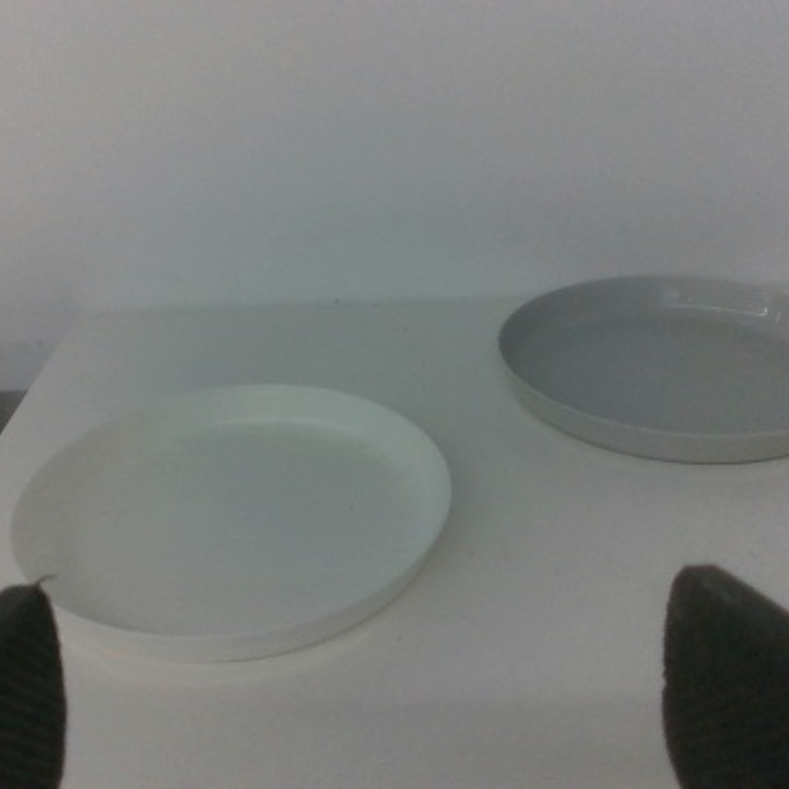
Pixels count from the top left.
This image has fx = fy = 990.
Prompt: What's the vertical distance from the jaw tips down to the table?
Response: The drop is 171 millimeters.

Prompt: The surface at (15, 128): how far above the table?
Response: Its height is 117 millimeters.

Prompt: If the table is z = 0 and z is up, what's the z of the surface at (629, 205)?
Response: Its height is 52 millimeters.

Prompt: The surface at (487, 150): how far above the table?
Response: It's 90 millimeters up.

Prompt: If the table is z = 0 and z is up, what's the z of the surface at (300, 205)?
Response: It's 62 millimeters up.

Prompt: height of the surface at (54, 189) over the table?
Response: Its height is 79 millimeters.

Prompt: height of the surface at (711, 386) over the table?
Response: It's 0 millimeters up.

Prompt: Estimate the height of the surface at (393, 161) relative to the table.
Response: It's 86 millimeters up.

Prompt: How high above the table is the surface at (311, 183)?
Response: It's 75 millimeters up.

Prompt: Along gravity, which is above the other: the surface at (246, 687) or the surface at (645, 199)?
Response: The surface at (645, 199) is higher.

